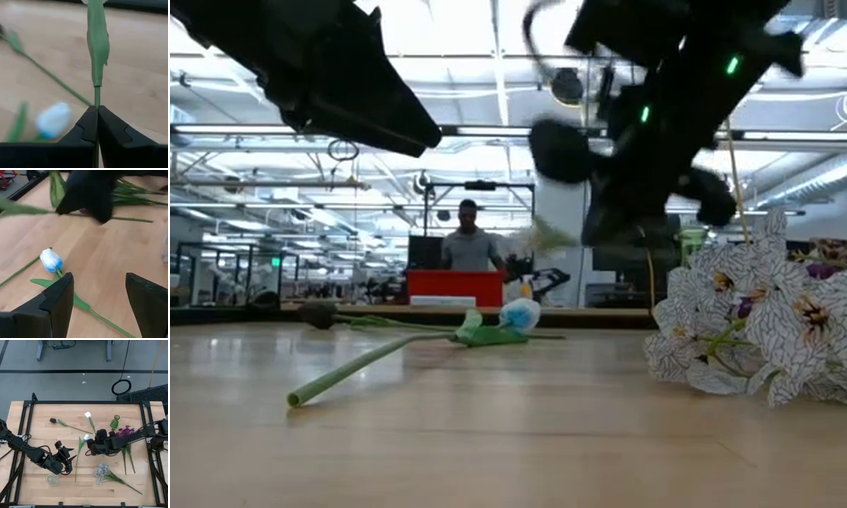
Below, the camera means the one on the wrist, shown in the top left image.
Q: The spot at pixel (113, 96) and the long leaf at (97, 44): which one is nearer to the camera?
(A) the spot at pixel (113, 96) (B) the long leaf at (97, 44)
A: B
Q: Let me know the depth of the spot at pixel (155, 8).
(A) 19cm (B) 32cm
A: B
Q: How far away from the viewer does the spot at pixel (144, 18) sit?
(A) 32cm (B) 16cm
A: A
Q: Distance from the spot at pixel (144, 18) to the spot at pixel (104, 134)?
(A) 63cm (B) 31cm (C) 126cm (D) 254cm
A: B
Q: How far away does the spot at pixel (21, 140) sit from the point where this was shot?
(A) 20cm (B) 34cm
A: A
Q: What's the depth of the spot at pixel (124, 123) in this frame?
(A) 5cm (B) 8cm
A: B
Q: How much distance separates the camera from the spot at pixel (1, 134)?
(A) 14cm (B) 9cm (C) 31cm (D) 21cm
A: D
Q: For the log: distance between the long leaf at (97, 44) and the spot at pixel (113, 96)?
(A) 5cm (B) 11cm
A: B
